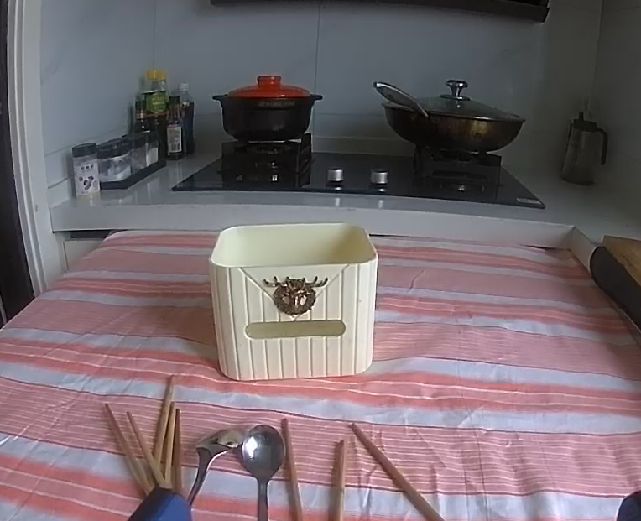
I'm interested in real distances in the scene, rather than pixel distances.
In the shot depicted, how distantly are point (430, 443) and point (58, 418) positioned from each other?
0.364m

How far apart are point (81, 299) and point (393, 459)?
0.508m

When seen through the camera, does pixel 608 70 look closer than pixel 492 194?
No

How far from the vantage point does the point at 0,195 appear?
2.935 feet

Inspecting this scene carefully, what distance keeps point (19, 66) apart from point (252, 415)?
80.2cm

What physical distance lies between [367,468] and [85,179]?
88.5cm

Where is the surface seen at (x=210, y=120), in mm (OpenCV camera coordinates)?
(-327, -411, 1447)

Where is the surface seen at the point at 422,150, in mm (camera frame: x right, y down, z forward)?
(217, -246, 1107)

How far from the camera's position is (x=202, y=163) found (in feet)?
4.226

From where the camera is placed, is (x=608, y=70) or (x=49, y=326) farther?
(x=608, y=70)

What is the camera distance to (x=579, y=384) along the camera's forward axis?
19.27 inches

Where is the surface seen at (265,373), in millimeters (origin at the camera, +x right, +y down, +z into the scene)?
(-57, 113, 512)

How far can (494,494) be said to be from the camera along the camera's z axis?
14.11 inches

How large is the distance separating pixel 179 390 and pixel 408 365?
24.0 cm

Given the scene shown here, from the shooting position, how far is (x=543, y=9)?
115.1cm

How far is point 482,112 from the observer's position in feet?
3.370

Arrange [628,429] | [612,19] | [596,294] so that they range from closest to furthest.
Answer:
[628,429], [596,294], [612,19]

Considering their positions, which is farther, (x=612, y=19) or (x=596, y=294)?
(x=612, y=19)

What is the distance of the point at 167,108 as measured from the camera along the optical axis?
133.2 centimetres

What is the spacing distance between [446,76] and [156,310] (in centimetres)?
104.5

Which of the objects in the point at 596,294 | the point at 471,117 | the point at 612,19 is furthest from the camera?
the point at 612,19

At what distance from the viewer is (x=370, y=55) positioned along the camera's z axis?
1.340 m

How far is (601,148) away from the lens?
118.9 cm
